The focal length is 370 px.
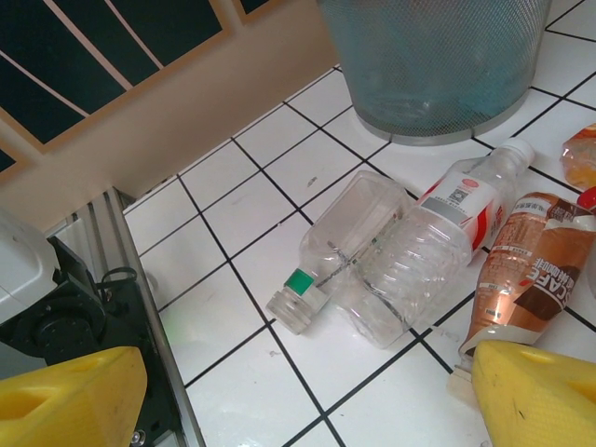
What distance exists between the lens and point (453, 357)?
0.287 m

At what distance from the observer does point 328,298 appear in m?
0.329

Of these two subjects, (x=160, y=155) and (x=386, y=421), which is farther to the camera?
(x=160, y=155)

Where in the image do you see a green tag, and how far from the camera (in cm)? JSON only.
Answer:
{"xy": [299, 282], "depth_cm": 32.3}

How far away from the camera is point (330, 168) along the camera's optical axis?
457 mm

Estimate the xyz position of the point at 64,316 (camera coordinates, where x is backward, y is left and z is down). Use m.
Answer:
(-0.281, 0.179, 0.068)

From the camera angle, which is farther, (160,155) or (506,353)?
(160,155)

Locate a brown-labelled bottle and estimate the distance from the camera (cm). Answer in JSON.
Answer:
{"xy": [521, 270], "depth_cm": 25.4}

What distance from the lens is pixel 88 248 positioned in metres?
0.522

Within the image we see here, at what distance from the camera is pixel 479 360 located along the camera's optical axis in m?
0.088

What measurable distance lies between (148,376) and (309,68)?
0.551m

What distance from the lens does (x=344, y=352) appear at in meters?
0.318

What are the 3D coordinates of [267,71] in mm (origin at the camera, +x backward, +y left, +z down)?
(-619, 51, -264)

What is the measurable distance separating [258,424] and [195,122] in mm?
473

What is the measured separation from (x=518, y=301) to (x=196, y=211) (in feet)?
1.252

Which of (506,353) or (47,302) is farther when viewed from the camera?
(47,302)

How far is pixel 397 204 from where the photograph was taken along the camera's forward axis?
329 millimetres

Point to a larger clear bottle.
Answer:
(428, 256)

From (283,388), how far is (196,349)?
0.344ft

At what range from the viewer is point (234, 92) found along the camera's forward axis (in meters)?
0.611
